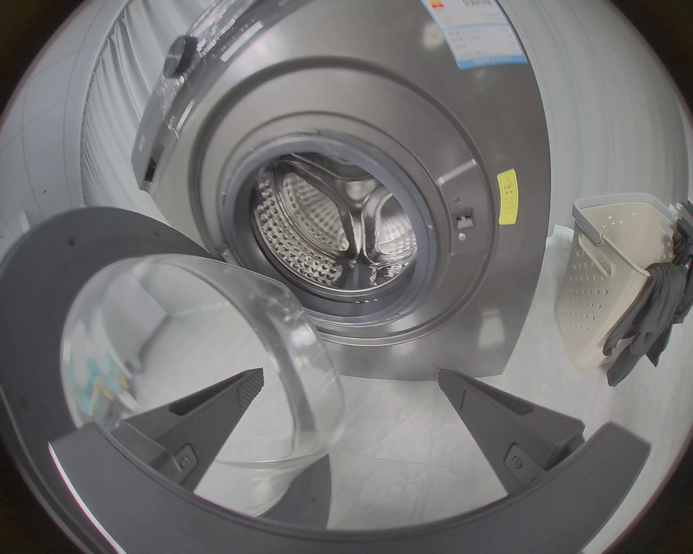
* **larger camera distance the point at (232, 208) or the point at (357, 414):** The point at (357, 414)
* **the point at (232, 241) z distance from camera:** 282 mm
* **distance between the point at (402, 328) and the point at (463, 361):** 176 mm
